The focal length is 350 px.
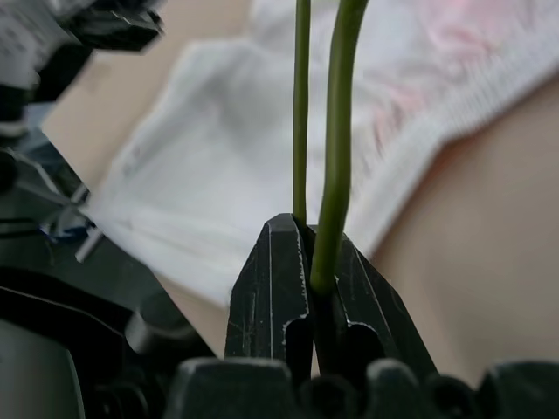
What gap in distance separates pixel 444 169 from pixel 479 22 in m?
0.095

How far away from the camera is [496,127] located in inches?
7.32

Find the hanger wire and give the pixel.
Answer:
(332,148)

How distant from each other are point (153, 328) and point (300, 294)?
40.8cm

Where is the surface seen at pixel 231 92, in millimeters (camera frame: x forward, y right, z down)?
(331, -43, -110)

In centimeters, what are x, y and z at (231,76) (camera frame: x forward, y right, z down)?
(34.2, -4.5, -13.0)

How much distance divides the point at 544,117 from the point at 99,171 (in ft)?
1.387

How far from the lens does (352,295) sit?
63 mm

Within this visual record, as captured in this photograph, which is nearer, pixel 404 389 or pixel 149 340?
pixel 404 389

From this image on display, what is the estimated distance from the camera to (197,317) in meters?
0.239

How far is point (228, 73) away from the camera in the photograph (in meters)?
0.346

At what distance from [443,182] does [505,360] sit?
0.089 meters

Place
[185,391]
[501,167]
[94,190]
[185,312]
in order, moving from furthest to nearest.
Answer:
[94,190]
[185,312]
[501,167]
[185,391]

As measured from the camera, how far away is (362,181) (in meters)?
0.205

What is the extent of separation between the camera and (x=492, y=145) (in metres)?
0.184

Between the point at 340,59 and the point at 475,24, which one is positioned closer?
the point at 340,59

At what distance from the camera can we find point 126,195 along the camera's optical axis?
35.8cm

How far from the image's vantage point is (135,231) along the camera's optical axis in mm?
319
